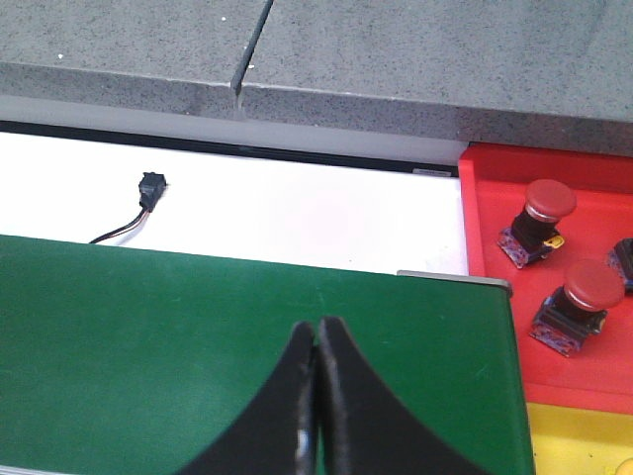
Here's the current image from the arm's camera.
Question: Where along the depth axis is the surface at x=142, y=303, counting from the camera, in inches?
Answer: Approximately 12.7 in.

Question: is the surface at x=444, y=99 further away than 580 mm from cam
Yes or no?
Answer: No.

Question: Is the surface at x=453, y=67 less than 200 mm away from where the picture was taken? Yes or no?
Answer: No.

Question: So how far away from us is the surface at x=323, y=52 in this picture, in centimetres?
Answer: Approximately 46.7 cm.

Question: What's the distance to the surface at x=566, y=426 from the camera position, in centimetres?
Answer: Approximately 33.1 cm.

